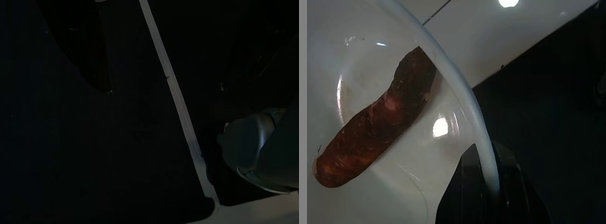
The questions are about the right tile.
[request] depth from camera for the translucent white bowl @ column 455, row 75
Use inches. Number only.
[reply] 2.8
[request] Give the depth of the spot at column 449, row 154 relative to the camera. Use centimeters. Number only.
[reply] 12.7
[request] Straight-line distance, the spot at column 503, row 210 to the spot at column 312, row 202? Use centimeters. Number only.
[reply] 13.3
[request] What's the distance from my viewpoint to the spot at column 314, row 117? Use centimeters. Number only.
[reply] 15.8
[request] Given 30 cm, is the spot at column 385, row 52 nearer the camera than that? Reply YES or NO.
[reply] YES
